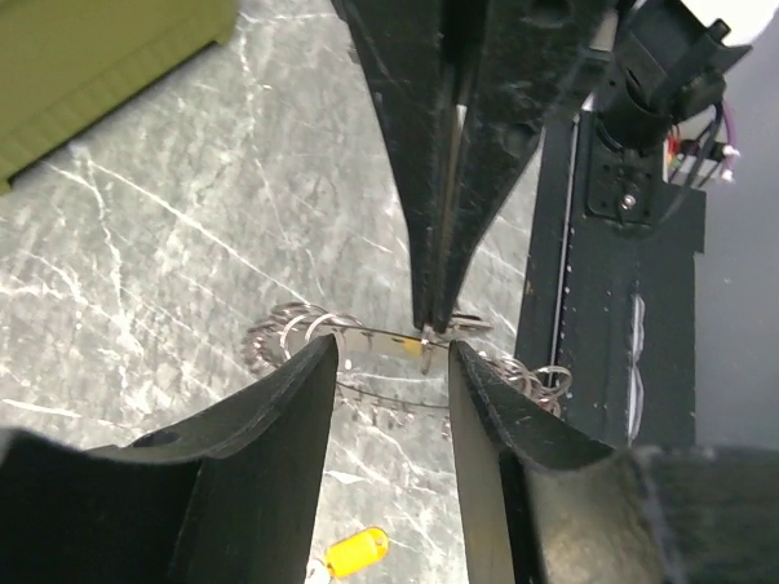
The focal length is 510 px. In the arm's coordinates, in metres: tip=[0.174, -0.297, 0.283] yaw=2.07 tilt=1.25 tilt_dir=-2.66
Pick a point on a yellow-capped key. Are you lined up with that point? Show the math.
Yellow-capped key: pixel (359, 551)
Spot straight below the gripper: (394, 433)
Gap right in the image: about -0.024 m
Gap up in the image: about -0.084 m
Image right, in the arm's axes = (cos(yaw), sin(yaw)) = (cos(2.07), sin(2.07)) = (-0.479, 0.878)
Image up, in the arm's axes = (-sin(yaw), cos(yaw)) = (-0.878, -0.479)
Move = gap right * image right + gap up * image up = -0.024 * (-0.479, 0.878) + (-0.084) * (-0.878, -0.479) = (0.085, 0.019) m
New position = tip + move = (0.174, -0.297) + (0.085, 0.019) = (0.259, -0.278) m
Length of the move = sqrt(0.085^2 + 0.019^2) = 0.087 m
Lined up (within 0.02 m)? 0.087 >= 0.02, so no
